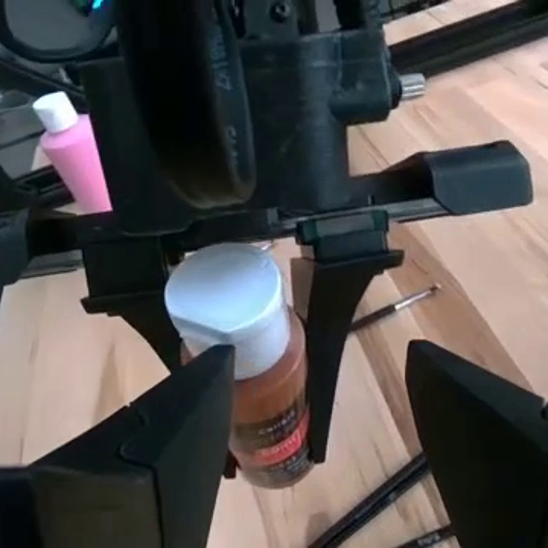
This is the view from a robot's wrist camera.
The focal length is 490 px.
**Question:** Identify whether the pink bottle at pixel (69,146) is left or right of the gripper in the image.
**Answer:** left

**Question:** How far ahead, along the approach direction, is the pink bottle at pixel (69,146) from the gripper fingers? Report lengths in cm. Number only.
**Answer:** 31.6

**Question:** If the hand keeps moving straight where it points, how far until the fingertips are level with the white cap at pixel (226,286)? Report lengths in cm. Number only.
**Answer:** 0.6

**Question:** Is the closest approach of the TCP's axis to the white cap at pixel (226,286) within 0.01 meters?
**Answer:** no

